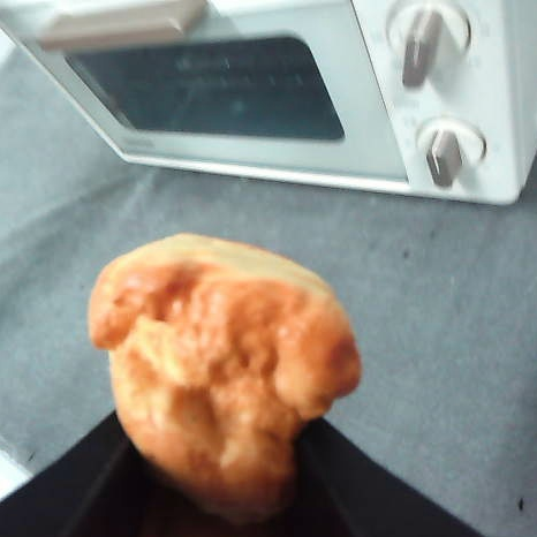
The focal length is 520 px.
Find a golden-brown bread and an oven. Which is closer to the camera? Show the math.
Golden-brown bread: pixel (219, 369), depth ≈ 8.3 cm
Oven: pixel (294, 93), depth ≈ 32.9 cm
Comparison: 8.3 < 32.9
Closer: golden-brown bread
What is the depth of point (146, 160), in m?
0.531
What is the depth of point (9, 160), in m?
0.713
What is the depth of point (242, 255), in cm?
10.1
